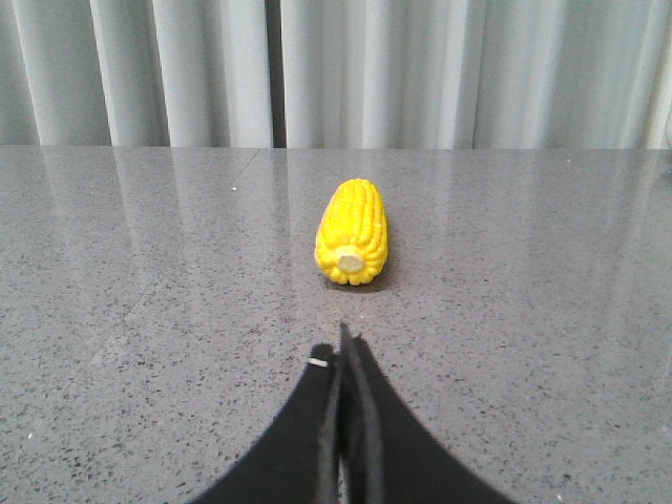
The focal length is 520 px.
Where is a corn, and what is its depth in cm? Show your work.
Pixel: (354, 232)
Opposite edges: (317, 232), (387, 232)
Size in pixels = 387 - 317 = 70 px
True size ~ 4.9 cm
Distance = focal length * true size / size in pixels = 520 * 4.9 / 70 = 36.4 cm
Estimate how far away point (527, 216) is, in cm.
48.9
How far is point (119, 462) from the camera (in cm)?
21.8
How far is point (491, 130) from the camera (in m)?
0.75
